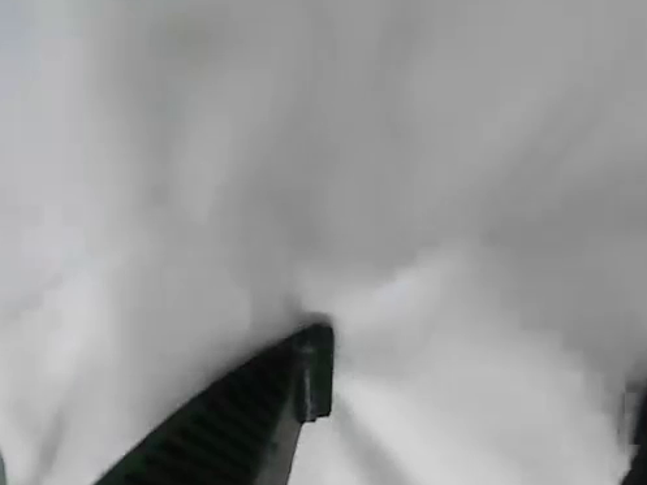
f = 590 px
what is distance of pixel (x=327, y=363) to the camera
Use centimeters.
It's roughly 12.1 cm from the lens.
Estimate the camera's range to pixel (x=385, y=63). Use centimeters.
Looks like 10.1 cm.
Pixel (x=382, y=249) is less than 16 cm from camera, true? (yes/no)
yes
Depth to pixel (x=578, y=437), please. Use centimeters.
12.7 cm from the camera.
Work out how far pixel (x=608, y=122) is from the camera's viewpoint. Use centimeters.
The camera is 10.2 cm from pixel (x=608, y=122).
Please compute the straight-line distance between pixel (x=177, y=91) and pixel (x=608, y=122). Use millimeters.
Approximately 77 mm.
